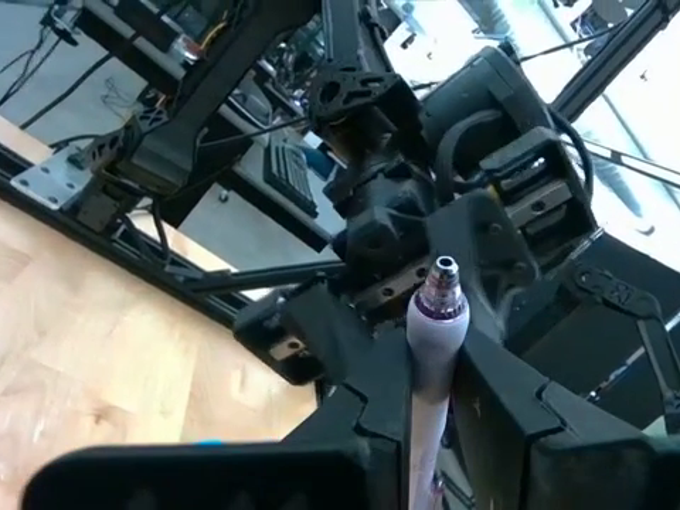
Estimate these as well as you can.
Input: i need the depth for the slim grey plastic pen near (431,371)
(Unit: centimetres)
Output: 9.1 cm
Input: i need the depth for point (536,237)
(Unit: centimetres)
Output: 21.3 cm
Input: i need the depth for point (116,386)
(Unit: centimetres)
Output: 43.4 cm
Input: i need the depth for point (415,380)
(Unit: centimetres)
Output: 9.4 cm
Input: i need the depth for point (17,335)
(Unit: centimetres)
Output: 40.7 cm
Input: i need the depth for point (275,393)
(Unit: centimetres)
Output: 59.6 cm
